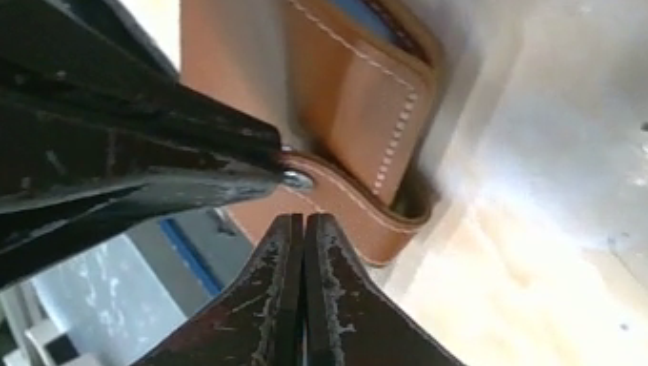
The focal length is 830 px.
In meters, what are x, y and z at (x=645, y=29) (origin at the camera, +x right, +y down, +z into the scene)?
(0.046, -0.022, 0.116)

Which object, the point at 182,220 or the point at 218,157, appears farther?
the point at 182,220

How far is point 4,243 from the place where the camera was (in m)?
0.145

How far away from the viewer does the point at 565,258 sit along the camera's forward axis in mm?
156

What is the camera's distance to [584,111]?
133 millimetres

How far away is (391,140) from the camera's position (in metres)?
0.163

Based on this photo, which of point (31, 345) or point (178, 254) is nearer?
point (178, 254)

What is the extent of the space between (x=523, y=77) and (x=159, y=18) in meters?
0.149

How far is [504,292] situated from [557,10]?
73mm

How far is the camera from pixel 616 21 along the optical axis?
11.9 cm

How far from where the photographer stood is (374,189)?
0.175 m

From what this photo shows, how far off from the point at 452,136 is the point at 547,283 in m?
0.035

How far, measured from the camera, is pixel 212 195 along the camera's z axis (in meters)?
0.170

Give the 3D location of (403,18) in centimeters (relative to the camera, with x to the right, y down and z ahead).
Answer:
(1.5, -3.1, 15.4)

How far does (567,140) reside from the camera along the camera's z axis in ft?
0.460

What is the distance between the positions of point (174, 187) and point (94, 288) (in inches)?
16.49

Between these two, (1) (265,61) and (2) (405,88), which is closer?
(2) (405,88)

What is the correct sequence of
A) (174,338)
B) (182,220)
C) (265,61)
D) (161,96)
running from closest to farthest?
(174,338)
(161,96)
(265,61)
(182,220)

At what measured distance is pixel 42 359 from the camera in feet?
2.675

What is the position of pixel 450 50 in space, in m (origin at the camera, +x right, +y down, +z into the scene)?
(0.024, -0.025, 0.152)

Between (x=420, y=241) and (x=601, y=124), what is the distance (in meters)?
0.072

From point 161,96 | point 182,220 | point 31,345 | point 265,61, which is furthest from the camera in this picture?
point 31,345
